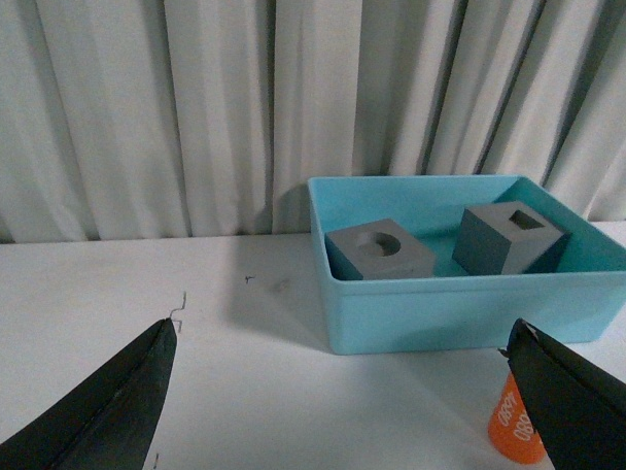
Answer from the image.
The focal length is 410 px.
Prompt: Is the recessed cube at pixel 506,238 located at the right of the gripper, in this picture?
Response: yes

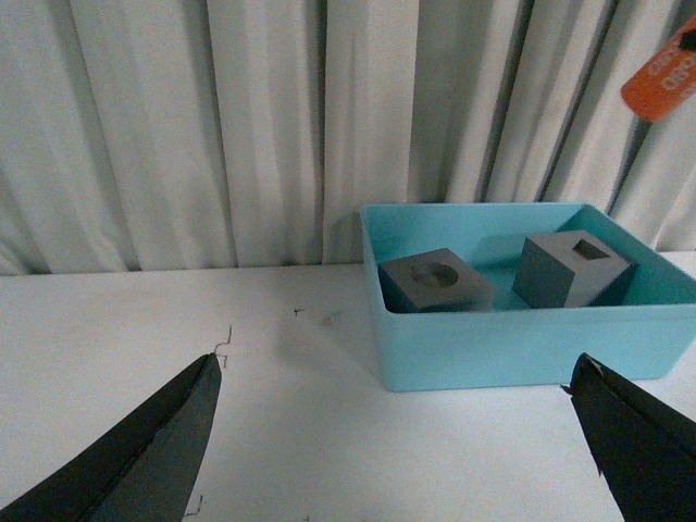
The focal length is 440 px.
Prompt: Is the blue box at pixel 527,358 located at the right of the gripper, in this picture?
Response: yes

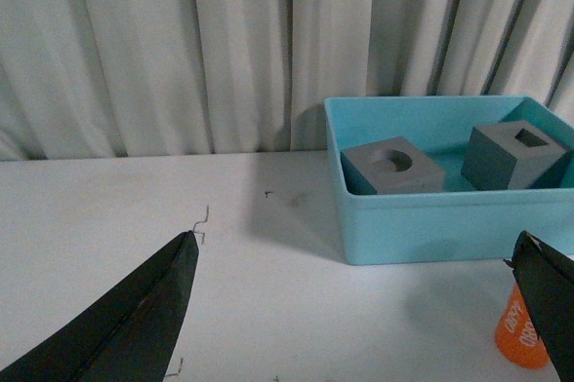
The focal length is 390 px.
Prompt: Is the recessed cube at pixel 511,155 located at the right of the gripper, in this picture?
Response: yes

